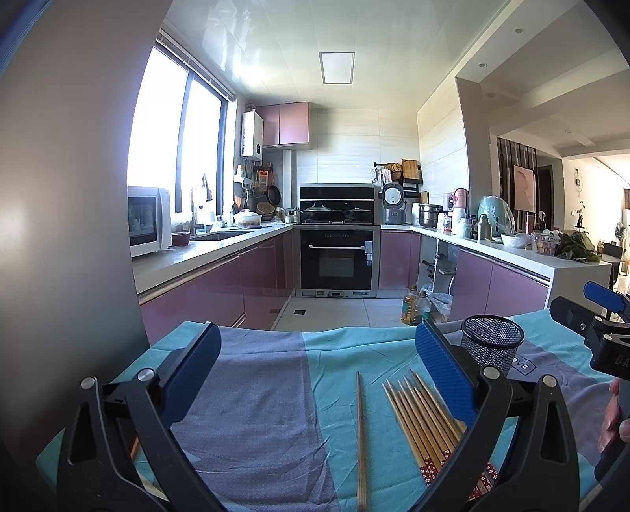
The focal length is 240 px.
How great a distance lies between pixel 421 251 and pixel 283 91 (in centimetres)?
215.1

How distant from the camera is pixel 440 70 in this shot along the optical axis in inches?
57.63

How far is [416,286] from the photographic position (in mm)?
2184

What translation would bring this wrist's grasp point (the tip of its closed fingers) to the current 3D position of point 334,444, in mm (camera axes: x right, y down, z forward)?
(17, 148, 51)

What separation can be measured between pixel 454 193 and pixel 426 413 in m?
1.842

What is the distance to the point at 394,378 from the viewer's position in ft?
0.908

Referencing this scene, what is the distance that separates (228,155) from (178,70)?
3.217ft

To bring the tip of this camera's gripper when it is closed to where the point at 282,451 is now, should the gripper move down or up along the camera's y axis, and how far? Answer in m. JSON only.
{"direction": "down", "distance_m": 0.150}

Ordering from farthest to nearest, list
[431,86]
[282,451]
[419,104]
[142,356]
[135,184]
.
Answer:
[419,104], [431,86], [135,184], [142,356], [282,451]

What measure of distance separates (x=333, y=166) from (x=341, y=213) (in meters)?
0.654

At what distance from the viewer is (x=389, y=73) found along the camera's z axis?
1.694 metres

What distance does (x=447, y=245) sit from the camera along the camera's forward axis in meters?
1.580

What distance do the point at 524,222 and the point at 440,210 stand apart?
2.154 metres

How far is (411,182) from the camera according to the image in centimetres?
261.8

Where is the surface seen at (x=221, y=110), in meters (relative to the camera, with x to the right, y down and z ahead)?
(-0.939, -1.417, 1.942)

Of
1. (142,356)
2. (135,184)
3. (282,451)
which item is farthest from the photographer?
(135,184)

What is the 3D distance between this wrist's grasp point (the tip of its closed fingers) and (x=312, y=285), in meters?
2.349

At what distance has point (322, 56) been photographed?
150.6 centimetres

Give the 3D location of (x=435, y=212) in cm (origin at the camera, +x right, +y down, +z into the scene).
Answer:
(105.8, -38.0, 197.3)

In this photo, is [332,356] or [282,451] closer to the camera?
[282,451]

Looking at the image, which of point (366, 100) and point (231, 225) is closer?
point (231, 225)

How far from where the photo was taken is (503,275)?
0.836 meters

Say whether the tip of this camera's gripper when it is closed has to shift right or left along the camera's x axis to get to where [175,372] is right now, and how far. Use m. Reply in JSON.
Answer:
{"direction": "left", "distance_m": 0.049}

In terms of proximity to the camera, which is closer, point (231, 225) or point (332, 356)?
point (332, 356)

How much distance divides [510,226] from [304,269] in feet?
6.227

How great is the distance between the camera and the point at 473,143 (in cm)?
147.4

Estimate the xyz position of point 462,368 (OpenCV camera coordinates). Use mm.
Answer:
(51, 40, 68)
